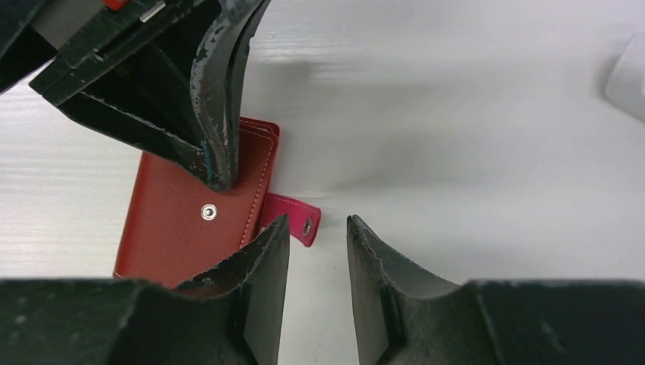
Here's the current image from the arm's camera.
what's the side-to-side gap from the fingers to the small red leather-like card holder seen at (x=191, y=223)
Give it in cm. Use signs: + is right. -7.0
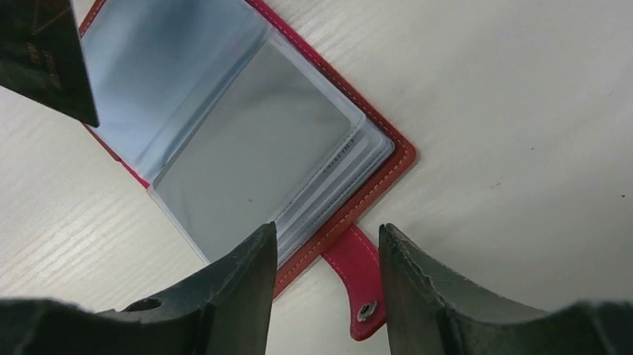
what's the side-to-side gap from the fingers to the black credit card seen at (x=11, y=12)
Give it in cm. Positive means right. -10.0
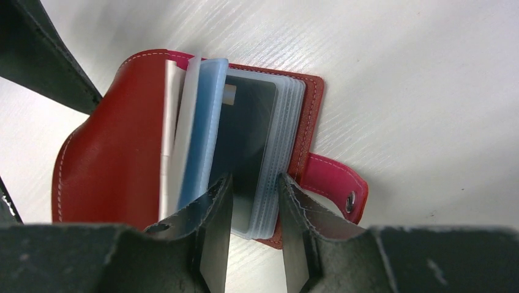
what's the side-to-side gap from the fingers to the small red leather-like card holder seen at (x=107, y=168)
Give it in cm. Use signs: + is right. -8.8
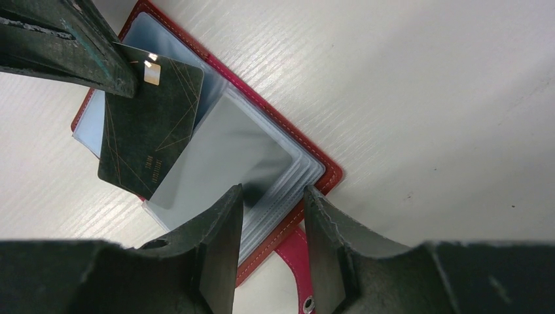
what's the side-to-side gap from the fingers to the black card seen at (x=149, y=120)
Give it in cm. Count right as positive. -7.0
